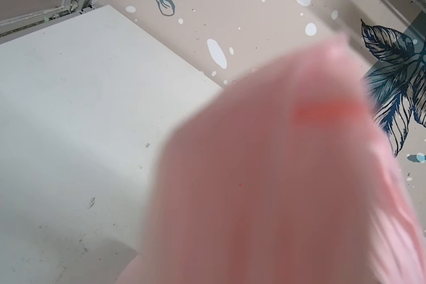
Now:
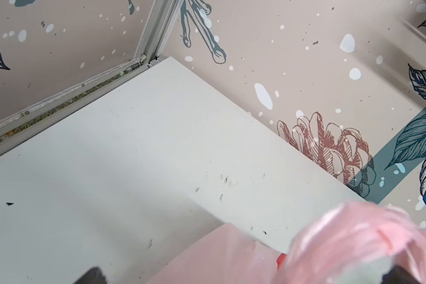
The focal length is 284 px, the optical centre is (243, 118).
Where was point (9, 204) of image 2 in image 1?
out of view
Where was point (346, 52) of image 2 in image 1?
[303, 6]
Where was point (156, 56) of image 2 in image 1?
[90, 4]
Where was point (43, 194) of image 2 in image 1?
out of view
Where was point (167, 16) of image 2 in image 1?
out of view
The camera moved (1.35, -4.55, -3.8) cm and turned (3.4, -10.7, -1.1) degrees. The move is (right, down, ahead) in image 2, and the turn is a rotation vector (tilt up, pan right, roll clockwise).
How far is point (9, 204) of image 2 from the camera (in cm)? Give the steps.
In image 1: out of view, so can't triangulate
Depth by eye ≈ 28.6 cm
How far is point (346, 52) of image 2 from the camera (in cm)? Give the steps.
In image 1: (303, 6)
Lens distortion: small, but non-square pixels can throw off triangulation
Depth by eye ≈ 57.3 cm
